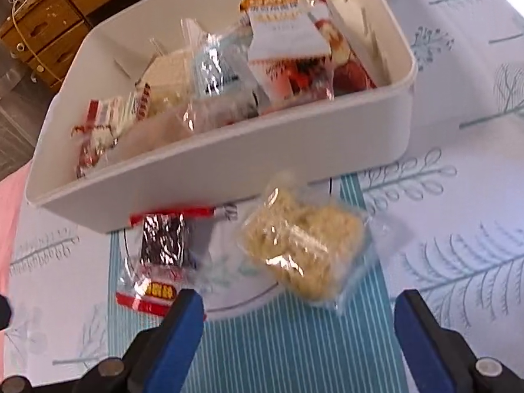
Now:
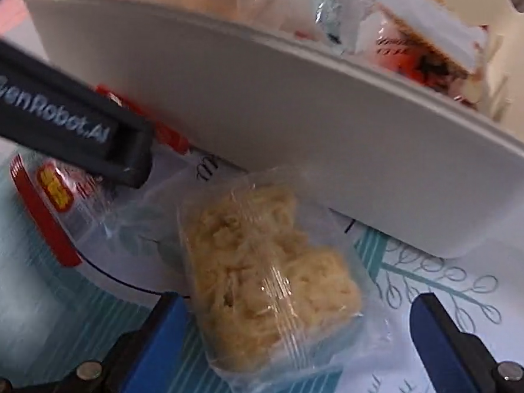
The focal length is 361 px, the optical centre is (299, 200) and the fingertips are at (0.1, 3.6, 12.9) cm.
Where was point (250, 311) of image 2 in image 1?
[308, 265]
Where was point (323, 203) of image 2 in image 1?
[305, 184]
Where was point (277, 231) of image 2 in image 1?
[293, 217]
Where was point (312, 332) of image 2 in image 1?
[344, 252]
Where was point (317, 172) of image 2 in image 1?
[290, 171]
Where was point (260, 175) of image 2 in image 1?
[263, 195]
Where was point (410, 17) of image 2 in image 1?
[273, 53]
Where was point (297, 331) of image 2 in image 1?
[336, 257]
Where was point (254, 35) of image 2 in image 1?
[205, 139]
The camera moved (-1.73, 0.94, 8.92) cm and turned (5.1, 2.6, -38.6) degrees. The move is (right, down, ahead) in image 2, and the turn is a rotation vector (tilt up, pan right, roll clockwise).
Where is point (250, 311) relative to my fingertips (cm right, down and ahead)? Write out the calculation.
Match in image 1: (308, 265)
Lens distortion: too large to triangulate
Depth by eye ≈ 11.7 cm
Right of the camera = (x − centre x) × depth / focal length = (250 − 299) × 11.7 / 361 = -1.6 cm
Down from the camera = (y − centre y) × depth / focal length = (311 − 200) × 11.7 / 361 = 3.6 cm
Offset = (right, down, depth) − fingertips = (-1.6, 3.6, 11.7) − (0.1, 3.6, 12.9) = (-1.7, 0.0, -1.2) cm
Would closing now pinch that exact spot? yes
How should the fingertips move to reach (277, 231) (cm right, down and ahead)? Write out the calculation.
Match in image 1: (293, 217)
Lens distortion: small
With the camera's turn undone = (293, 217) rotated by (-5.1, -2.6, 38.6) degrees = (258, 234)
Shift in x = 258 − 277 = -19 px
Pixels from centre = 258 − 299 = -41 px
Depth = (focal length × move right − pixels from centre × move ahead) / shift = (361 × (-1.73) − (-41) × 8.92) / (-19) = (-624.53 − (-365.72)) / (-19) = -258.81 / (-19) = 13.6 cm
Right of the camera = (x − centre x) × depth / focal length = (277 − 299) × 13.6 / 361 = -0.8 cm
Down from the camera = (y − centre y) × depth / focal length = (231 − 200) × 13.6 / 361 = 1.2 cm
Offset = (right, down, depth) − fingertips = (-0.8, 1.2, 13.6) − (0.1, 3.6, 12.9) = (-0.9, -2.4, 0.7) cm
Would closing now pinch that exact spot? no
